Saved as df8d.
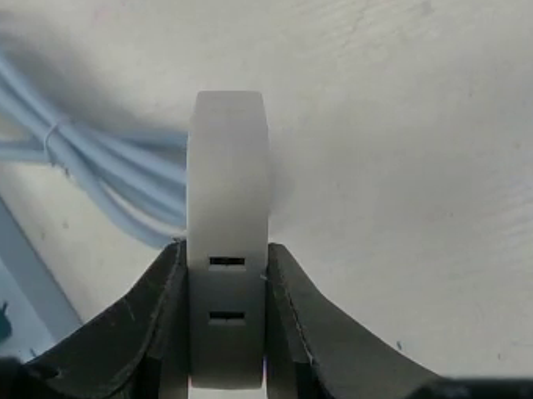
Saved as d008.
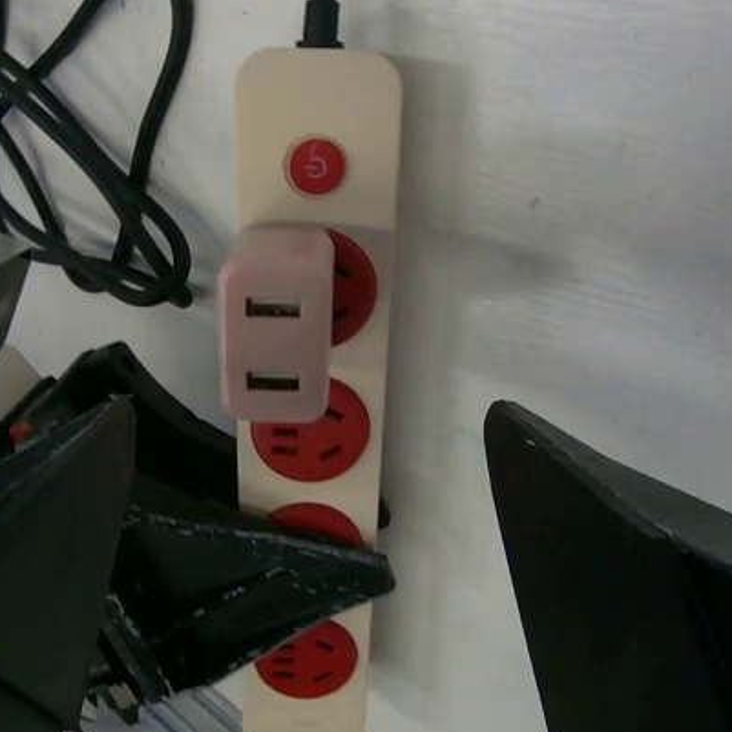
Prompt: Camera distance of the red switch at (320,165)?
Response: 19.3 centimeters

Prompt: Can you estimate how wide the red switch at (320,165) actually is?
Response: 1.6 centimeters

